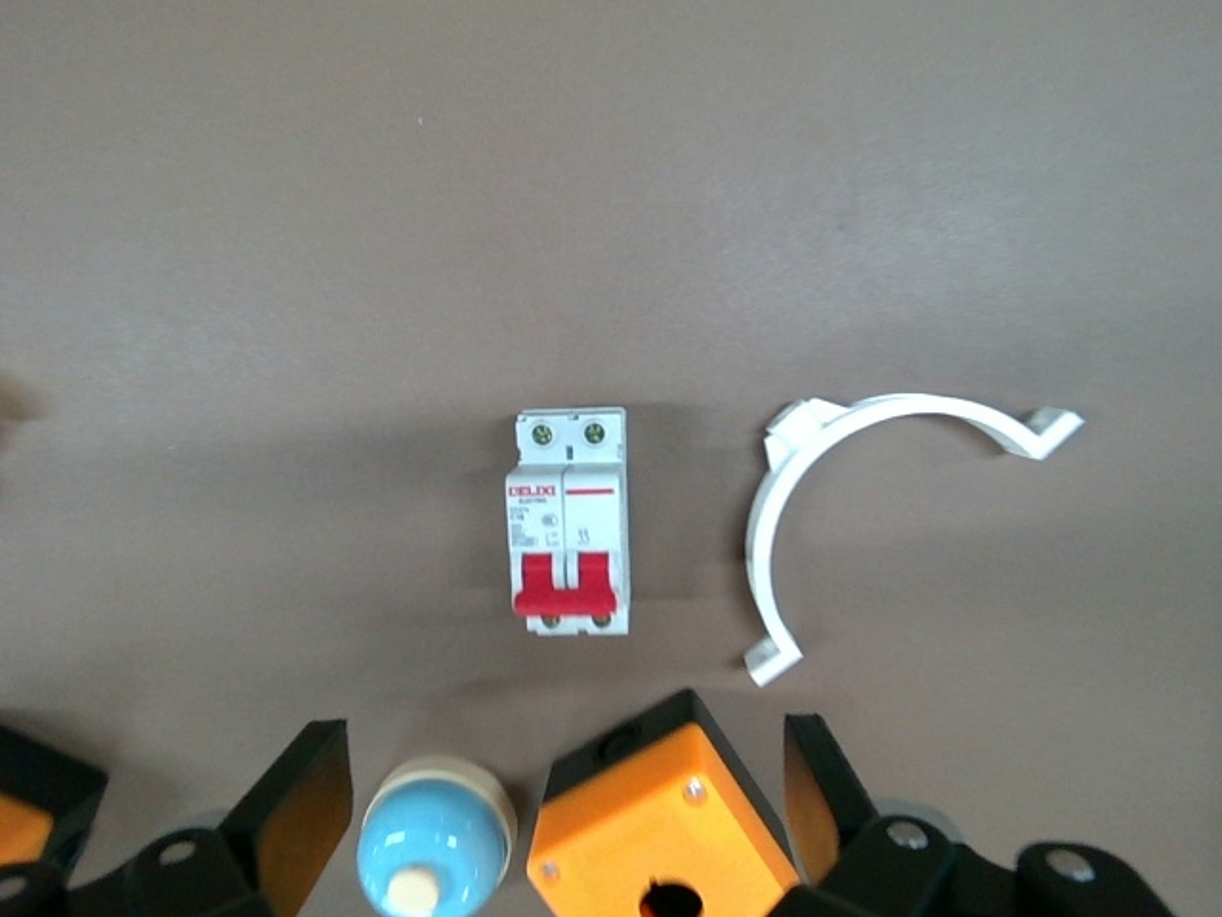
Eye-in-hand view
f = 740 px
The circuit breaker seen at [566, 488] has a width of 1.5 inches.
The distance from the camera to the circuit breaker seen at [566, 488] is 9.0 inches.
Measured end to end, the circuit breaker seen at [566, 488] is approximately 3.1 inches.
